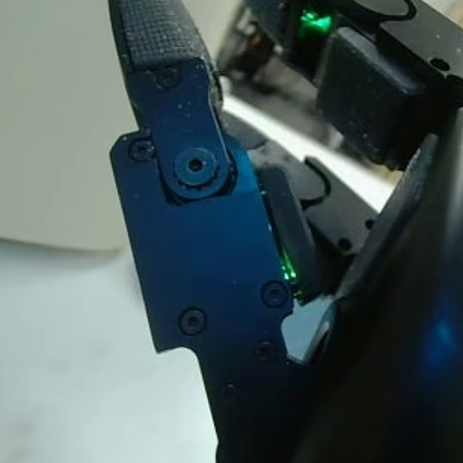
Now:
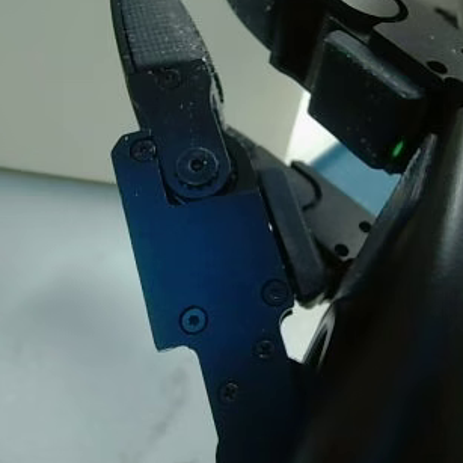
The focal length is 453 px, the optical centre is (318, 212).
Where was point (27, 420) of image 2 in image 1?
out of view
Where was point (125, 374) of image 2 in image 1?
out of view
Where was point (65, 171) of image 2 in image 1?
out of view
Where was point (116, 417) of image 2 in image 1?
out of view
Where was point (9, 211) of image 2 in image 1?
out of view
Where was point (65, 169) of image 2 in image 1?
out of view
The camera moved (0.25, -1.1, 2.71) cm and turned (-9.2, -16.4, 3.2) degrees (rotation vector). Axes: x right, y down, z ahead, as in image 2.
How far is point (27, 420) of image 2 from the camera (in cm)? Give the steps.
Same point in image 1: out of view, so can't triangulate
Estimated depth ≈ 16.2 cm
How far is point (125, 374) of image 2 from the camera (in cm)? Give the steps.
Same point in image 1: out of view, so can't triangulate
Estimated depth ≈ 18.0 cm
